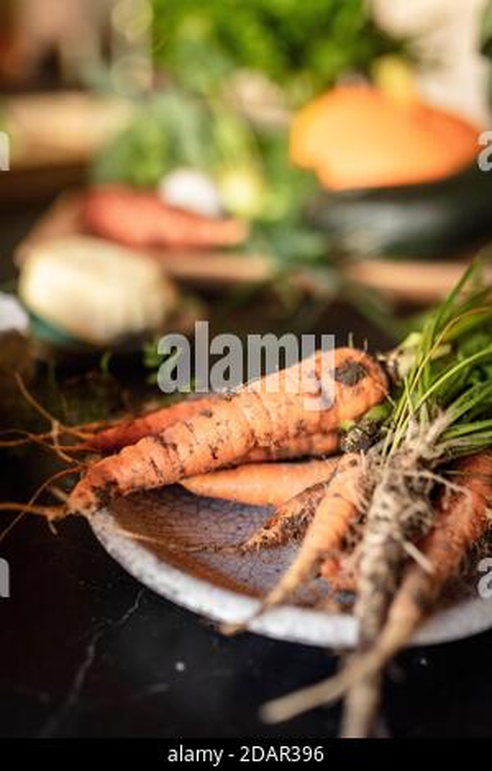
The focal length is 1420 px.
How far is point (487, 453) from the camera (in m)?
0.665
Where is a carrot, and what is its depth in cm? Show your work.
Location: (240, 427)
Edge pixels: (69, 499), (378, 368)
Size in pixels = sqrt((378 - 69)^2 + (499 - 368)^2) = 336 px
True size: about 16.0 cm
Depth = focal length * true size / size in pixels = 1420 * 16.0 / 336 = 67.6 cm
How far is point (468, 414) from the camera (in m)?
0.669
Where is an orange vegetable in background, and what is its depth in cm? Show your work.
Location: (378, 140)
Edge pixels: (291, 135), (478, 145)
Size in pixels = sqrt((478 - 291)^2 + (145 - 135)^2) = 187 px
True size: about 16.0 cm
Depth = focal length * true size / size in pixels = 1420 * 16.0 / 187 = 121.5 cm
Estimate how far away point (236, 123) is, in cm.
131.0
